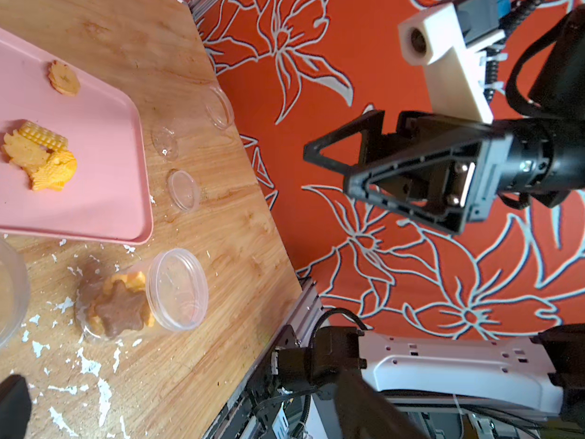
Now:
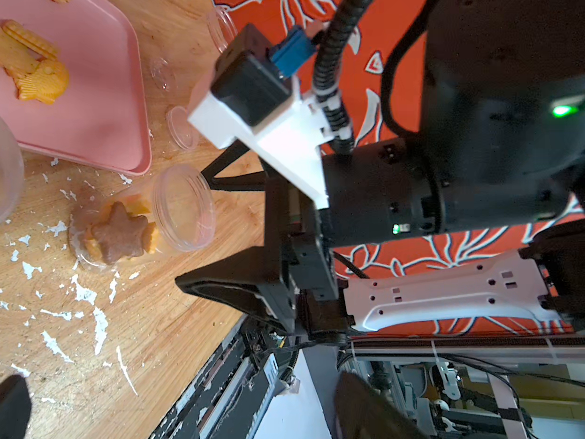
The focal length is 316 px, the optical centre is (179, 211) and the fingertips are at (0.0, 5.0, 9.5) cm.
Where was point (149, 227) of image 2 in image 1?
[147, 303]
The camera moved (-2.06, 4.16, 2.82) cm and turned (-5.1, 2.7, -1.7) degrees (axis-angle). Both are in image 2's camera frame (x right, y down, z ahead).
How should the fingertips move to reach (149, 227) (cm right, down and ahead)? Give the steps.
In image 1: (147, 303)
Lens distortion: small, but non-square pixels can throw off triangulation
Depth by eye ≈ 26.2 cm
Right of the camera = (x - centre x) × depth / focal length = (149 - 179) × 26.2 / 316 = -2.5 cm
Down from the camera = (y - centre y) × depth / focal length = (227 - 211) × 26.2 / 316 = 1.3 cm
Offset = (right, down, depth) - fingertips = (-2.5, 1.3, 26.2) - (0.0, 5.0, 9.5) = (-2.5, -3.7, 16.7) cm
Between the fingers? no
